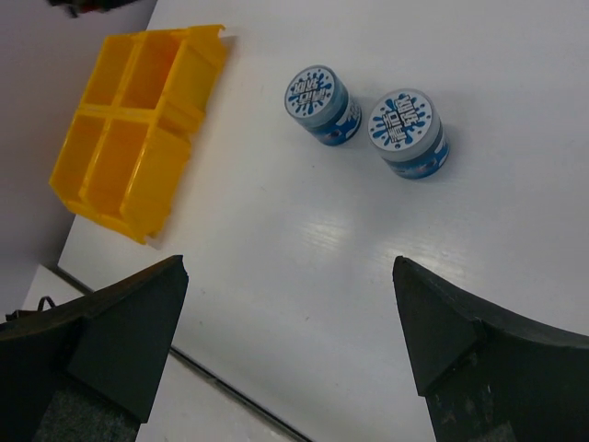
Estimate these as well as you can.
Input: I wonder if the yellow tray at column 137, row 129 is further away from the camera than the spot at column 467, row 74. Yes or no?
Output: yes
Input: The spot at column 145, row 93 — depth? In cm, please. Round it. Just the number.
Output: 59
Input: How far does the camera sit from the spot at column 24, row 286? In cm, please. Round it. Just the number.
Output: 70
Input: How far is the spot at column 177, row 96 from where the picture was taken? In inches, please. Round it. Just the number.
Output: 20
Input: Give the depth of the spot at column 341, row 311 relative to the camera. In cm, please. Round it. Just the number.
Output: 38
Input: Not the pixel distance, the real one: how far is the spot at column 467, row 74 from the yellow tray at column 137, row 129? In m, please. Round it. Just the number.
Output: 0.47
